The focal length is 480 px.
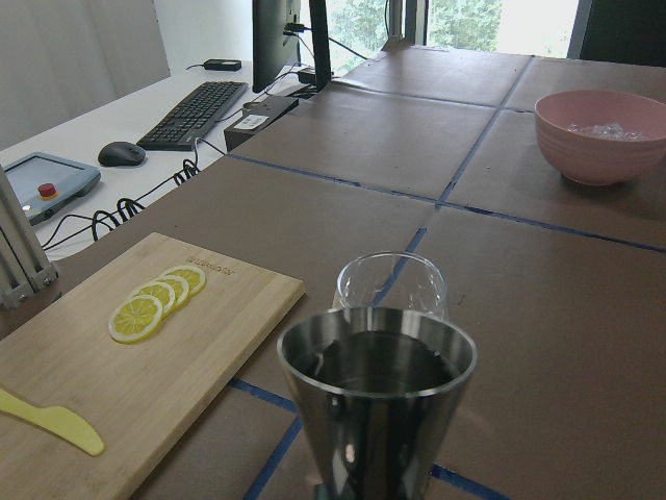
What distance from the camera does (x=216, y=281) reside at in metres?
0.57

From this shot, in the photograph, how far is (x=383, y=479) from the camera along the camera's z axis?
196 millimetres

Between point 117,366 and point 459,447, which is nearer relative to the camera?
point 459,447

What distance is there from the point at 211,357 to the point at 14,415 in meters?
0.18

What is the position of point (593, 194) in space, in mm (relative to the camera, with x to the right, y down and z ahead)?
(382, -86, 711)

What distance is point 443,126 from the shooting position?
0.93m

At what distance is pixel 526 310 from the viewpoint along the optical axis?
529mm

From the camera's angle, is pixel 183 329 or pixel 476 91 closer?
pixel 183 329

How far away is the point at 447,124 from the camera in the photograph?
0.94 m

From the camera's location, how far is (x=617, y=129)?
77.5cm

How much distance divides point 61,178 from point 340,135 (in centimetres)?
59.5

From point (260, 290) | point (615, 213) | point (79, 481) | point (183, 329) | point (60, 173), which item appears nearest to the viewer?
point (79, 481)

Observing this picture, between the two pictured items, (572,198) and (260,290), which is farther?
(572,198)

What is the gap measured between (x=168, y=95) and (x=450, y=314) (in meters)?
1.28

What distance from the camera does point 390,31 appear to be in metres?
1.44

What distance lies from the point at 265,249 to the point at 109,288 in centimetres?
19.3

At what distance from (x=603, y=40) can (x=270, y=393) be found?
140.4 cm

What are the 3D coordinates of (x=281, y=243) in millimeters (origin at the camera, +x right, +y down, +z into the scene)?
(-70, -13, 653)

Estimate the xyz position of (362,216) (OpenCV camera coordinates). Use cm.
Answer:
(4.2, -5.3, 69.4)

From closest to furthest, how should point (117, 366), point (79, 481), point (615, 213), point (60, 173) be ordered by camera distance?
point (79, 481)
point (117, 366)
point (615, 213)
point (60, 173)

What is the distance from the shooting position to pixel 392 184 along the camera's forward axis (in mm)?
760

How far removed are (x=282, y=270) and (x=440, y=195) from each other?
28.0cm

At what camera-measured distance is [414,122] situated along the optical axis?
95.4cm
